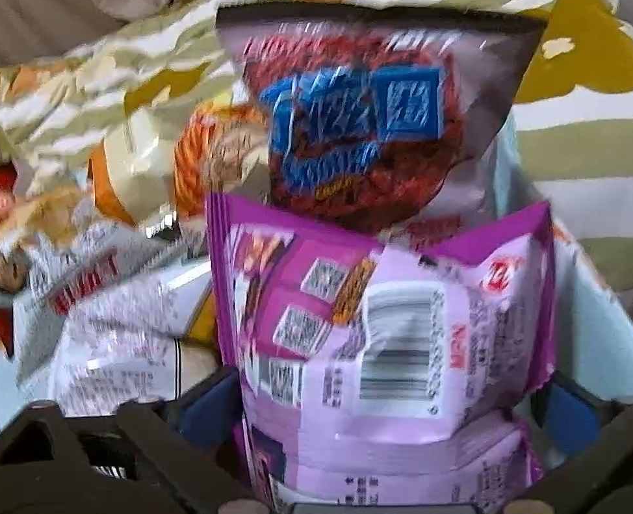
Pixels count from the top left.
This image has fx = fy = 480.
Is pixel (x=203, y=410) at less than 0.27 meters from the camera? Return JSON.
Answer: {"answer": true}
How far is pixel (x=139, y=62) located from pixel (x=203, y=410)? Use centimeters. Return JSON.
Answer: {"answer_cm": 111.4}
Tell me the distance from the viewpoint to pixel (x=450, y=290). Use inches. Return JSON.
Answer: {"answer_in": 4.1}
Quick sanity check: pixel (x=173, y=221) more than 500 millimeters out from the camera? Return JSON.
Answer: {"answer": false}
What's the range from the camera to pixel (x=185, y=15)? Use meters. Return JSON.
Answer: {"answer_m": 1.067}
